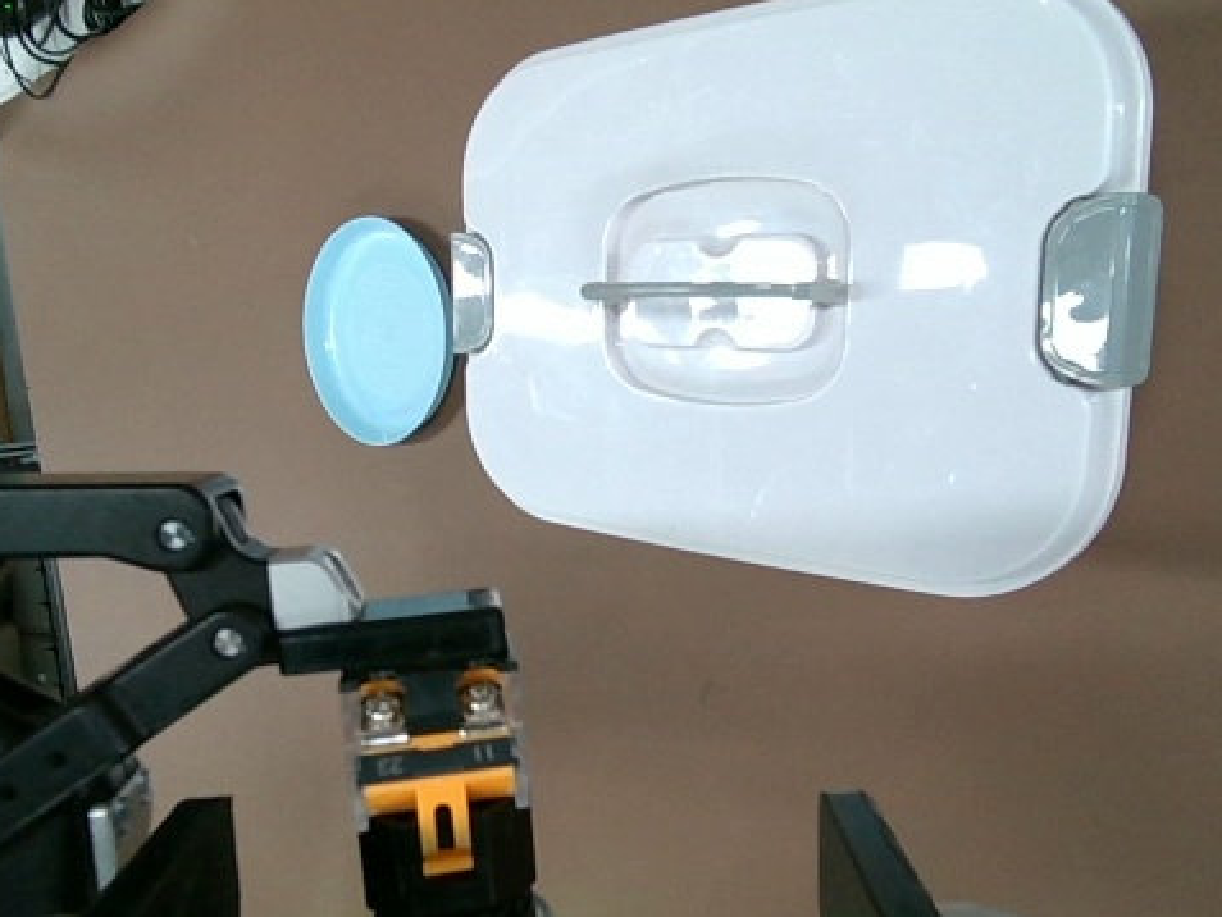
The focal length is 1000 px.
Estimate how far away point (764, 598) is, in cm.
61.0
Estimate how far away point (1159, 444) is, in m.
0.465
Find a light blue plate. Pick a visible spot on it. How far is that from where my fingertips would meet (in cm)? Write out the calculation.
Where the fingertips would meet: pixel (527, 813), depth ≈ 16.4 cm
Light blue plate: pixel (377, 295), depth ≈ 78.7 cm
Ahead = object depth - fingertip depth = 78.7 - 16.4 = 62.3 cm
Right of the fingertips ≈ -16.0 cm
Down from the fingertips ≈ -18.4 cm
Distance = sqrt(ahead^2 + right^2 + down^2) = sqrt(62.3^2 + (-16.0)^2 + (-18.4)^2) = 66.9 cm
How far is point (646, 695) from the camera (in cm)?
67.8
